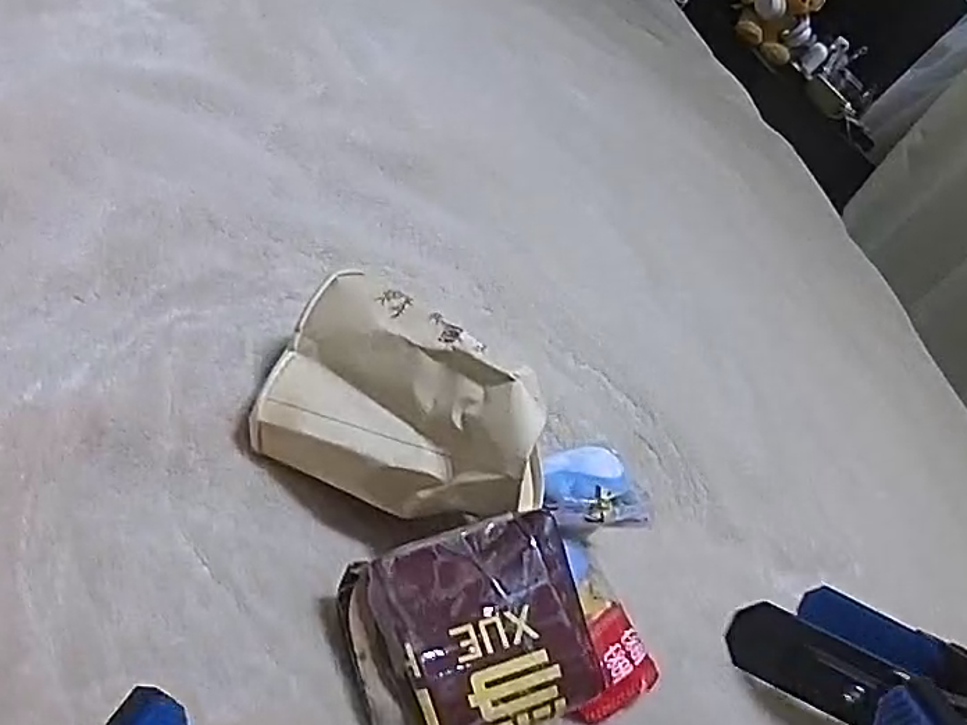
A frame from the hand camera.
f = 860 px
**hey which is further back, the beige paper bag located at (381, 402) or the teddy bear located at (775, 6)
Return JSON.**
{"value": "teddy bear"}

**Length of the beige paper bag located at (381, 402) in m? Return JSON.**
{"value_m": 0.084}

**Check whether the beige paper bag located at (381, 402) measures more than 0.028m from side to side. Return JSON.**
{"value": true}

